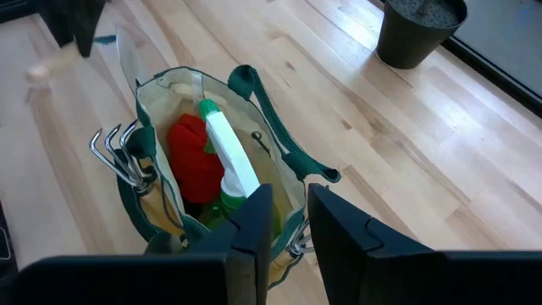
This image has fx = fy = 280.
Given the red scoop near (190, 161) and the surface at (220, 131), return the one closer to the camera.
the surface at (220, 131)
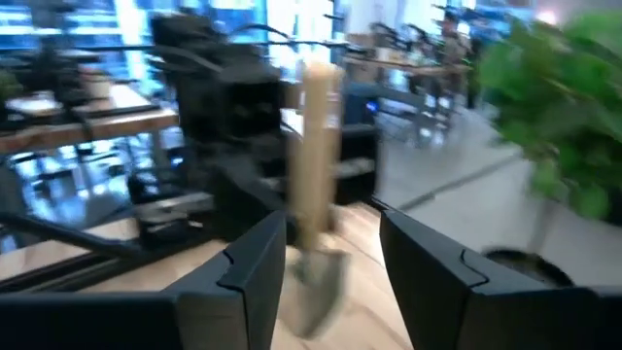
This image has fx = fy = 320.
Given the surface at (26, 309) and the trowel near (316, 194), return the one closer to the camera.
the surface at (26, 309)
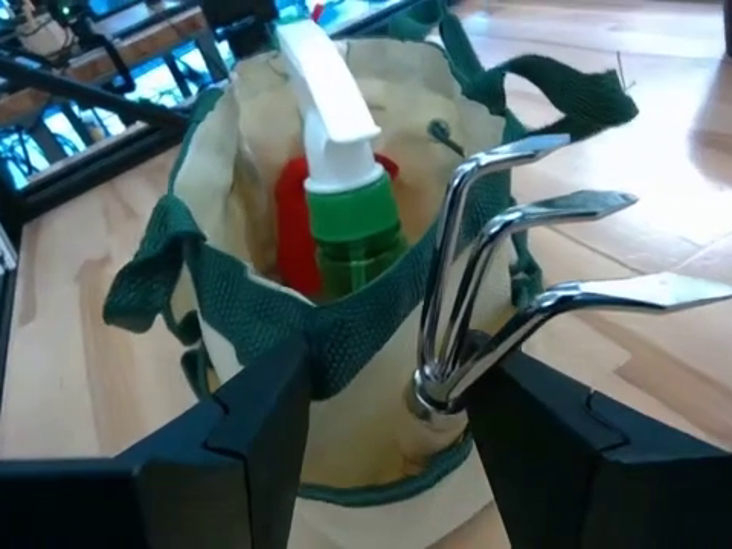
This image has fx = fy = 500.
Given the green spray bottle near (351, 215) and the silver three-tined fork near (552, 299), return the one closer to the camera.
the silver three-tined fork
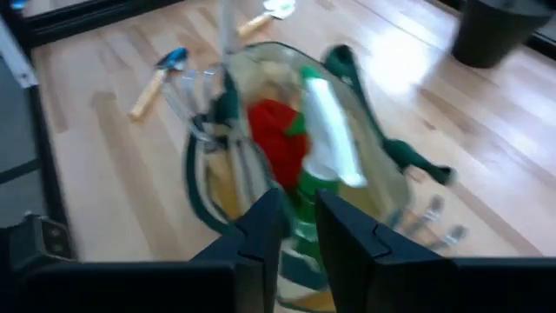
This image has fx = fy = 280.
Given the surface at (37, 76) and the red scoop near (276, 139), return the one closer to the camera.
the red scoop near (276, 139)
